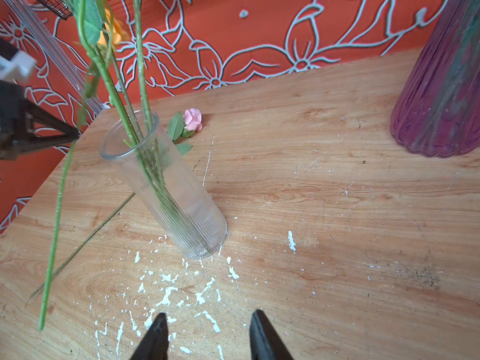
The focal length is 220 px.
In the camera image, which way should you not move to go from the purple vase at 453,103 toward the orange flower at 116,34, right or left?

Right.

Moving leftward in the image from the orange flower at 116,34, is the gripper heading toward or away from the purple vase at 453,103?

Away from.

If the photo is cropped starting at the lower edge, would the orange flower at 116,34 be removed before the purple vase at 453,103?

No.

